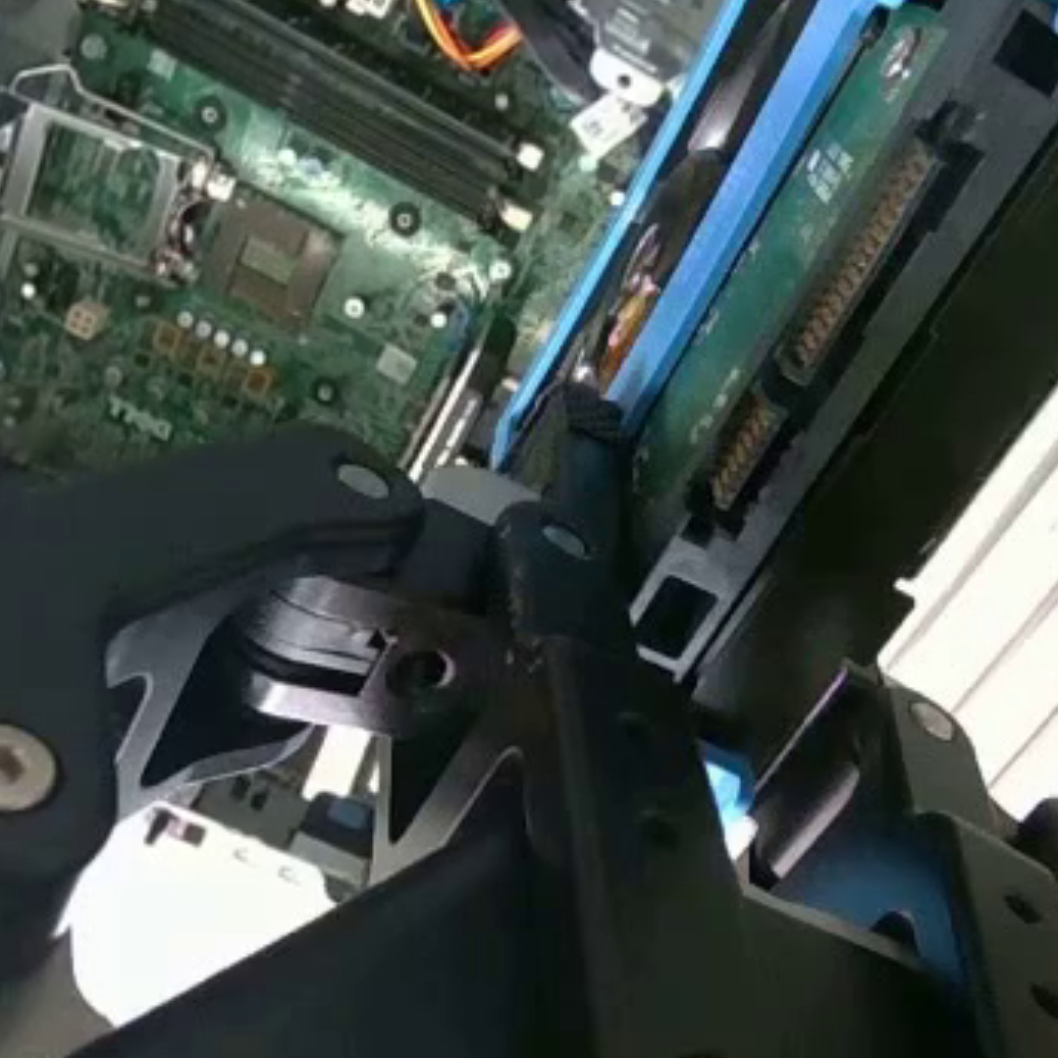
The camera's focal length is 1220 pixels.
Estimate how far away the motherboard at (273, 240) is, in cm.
41.0
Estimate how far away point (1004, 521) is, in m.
0.51
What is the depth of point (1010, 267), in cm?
11.6
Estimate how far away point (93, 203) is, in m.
0.44
